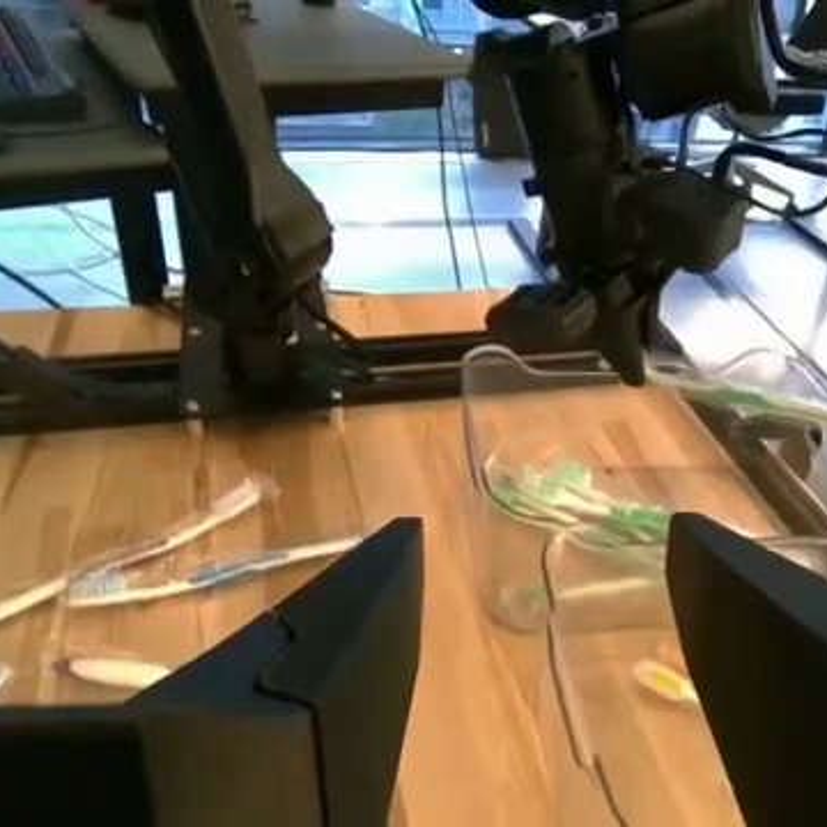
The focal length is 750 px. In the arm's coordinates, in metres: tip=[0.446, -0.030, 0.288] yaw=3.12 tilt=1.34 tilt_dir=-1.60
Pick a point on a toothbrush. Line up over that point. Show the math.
Toothbrush: pixel (102, 589)
Where the gripper would land: below the picture
Gap right in the picture ≈ -0.223 m
Gap up in the picture ≈ 0.222 m
Picture right, in the arm's axes = (cos(yaw), sin(yaw)) = (cos(3.12), sin(3.12)) = (-1.000, 0.022)
Picture up, in the arm's axes = (-sin(yaw), cos(yaw)) = (-0.022, -1.000)
Move = gap right * picture right + gap up * picture up = -0.223 * (-1.000, 0.022) + 0.222 * (-0.022, -1.000) = (0.218, -0.227) m
New position = tip + move = (0.446, -0.030) + (0.218, -0.227) = (0.664, -0.257) m
Distance to move = sqrt(0.218^2 + (-0.227)^2) = 0.315 m
Lined up already (within 0.02 m)? 0.315 >= 0.02, so no
